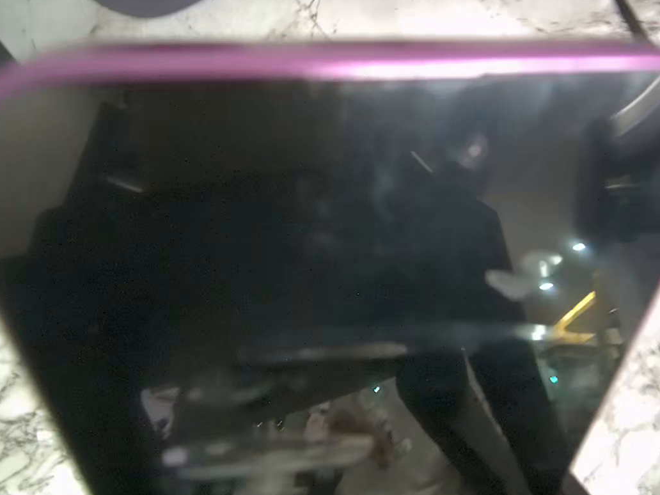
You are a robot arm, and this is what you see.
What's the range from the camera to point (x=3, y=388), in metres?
It's 0.194 m away.
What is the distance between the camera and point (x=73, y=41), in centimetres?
Around 20.2 cm.
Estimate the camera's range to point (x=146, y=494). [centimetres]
5.8 cm or so.
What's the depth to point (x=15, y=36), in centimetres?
About 19.5 cm.
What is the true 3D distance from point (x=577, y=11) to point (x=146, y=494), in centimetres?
Just about 37.1 cm.
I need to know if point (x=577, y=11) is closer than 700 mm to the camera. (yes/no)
yes
